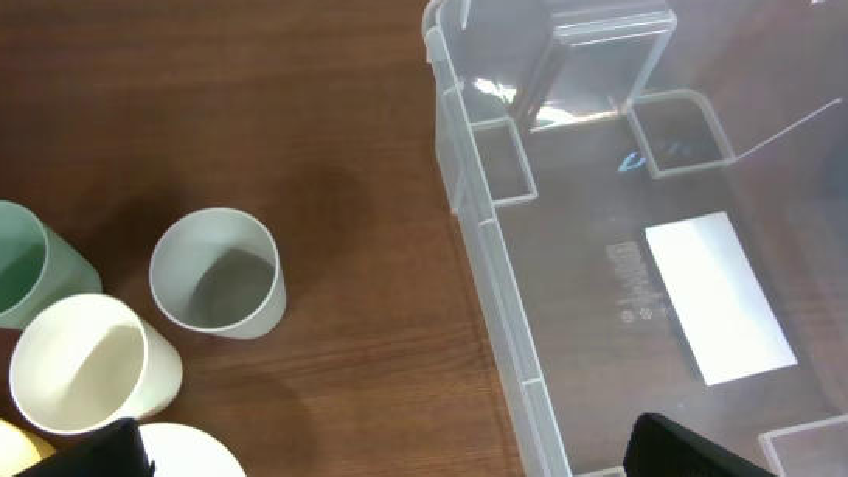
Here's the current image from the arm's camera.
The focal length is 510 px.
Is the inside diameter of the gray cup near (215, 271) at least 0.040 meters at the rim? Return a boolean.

true

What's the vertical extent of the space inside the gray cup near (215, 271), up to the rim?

approximately 0.082 meters

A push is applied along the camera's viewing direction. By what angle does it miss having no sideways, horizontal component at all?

approximately 22 deg

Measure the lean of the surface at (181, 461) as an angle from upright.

approximately 42 deg

